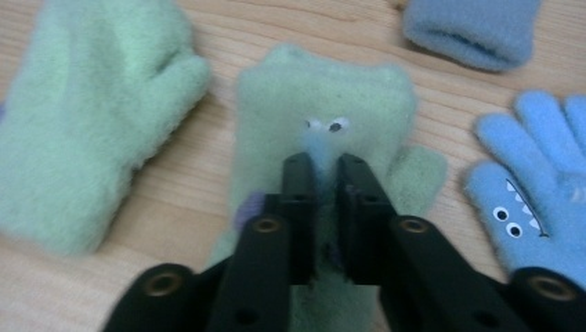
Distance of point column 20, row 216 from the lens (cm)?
10.0
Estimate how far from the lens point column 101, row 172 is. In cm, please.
10.5
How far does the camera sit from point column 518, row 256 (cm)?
10.9
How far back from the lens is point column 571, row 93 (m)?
0.144
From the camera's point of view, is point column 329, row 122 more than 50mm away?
Yes.
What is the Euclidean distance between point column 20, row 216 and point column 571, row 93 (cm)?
23.6
